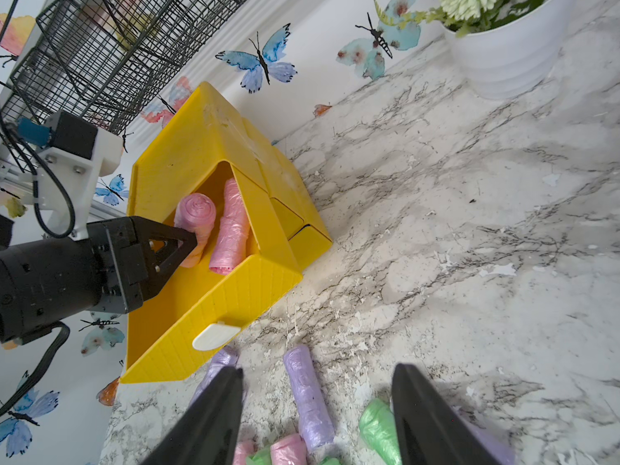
1. Distance from the end of the fingers to the pink roll @ (196, 211), please. Use millimetres. A rough figure will do. Digits only.
236
2. lateral offset of the green roll @ (378, 422) from the gripper fingers? Use millimetres. A rough figure will do. Digits only. Use signs: + is right.
68
3. What is the full left/right, up/down, forward/back move of the jaws toward the purple roll @ (317, 429)? Use millimetres. A rough figure will do. Digits only. Positive means right and up and forward.
[7, -247, 124]
